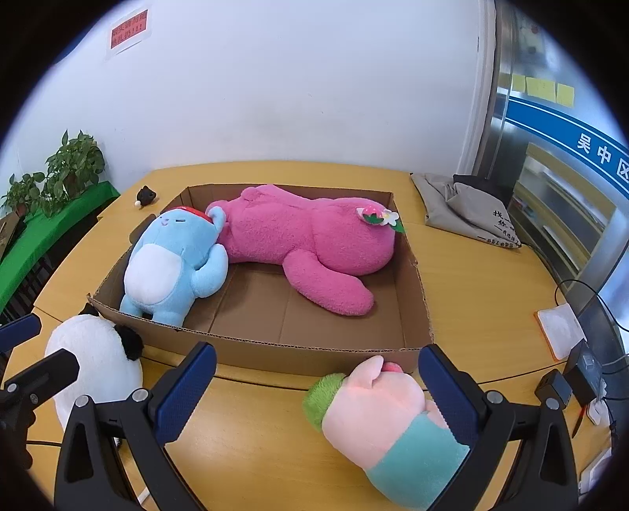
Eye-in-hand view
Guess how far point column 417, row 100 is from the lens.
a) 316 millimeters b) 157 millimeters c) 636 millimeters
c) 636 millimeters

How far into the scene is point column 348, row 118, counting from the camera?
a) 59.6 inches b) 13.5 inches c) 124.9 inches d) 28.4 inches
d) 28.4 inches

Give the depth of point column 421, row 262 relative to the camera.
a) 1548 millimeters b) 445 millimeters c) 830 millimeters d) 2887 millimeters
b) 445 millimeters

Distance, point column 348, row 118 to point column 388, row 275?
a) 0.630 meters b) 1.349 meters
a) 0.630 meters

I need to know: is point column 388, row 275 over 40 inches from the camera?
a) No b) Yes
a) No

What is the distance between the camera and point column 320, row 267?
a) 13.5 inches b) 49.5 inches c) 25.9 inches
a) 13.5 inches

